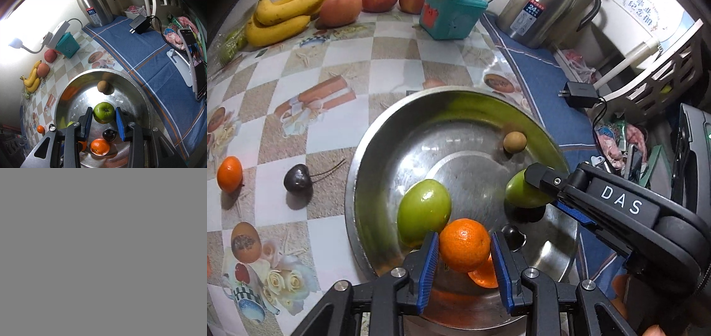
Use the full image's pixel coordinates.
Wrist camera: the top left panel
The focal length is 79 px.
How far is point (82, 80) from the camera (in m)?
0.194
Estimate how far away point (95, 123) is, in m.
0.173
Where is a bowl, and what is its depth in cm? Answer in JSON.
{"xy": [131, 95], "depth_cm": 15.0}
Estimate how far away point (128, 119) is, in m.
0.089
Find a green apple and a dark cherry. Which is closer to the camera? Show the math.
Green apple: pixel (104, 112), depth: about 11.1 cm
Dark cherry: pixel (109, 135), depth: about 13.3 cm
Compare the depths: 11.1 < 13.3
Closer to the camera: green apple
